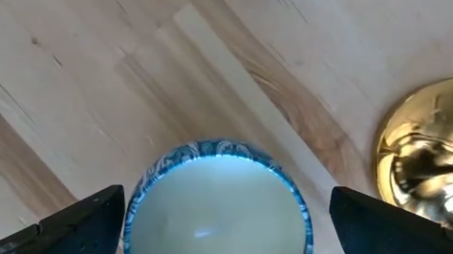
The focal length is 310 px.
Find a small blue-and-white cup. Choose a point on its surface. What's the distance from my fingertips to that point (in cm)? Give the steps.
Where the fingertips would meet: pixel (231, 206), depth ~ 11.0 cm
Small blue-and-white cup: pixel (219, 228), depth ~ 10.4 cm
Ahead = object depth - fingertip depth = 10.4 - 11.0 = -0.6 cm
Right of the fingertips ~ -0.5 cm
Down from the fingertips ~ 0.6 cm
Straight-line distance = sqrt(ahead**2 + right**2 + down**2) = sqrt((-0.6)**2 + (-0.5)**2 + 0.6**2) = 1.0 cm
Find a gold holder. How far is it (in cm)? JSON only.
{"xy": [444, 155], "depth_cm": 11.5}
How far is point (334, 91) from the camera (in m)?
0.124
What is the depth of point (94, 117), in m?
0.126
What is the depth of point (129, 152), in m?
0.127
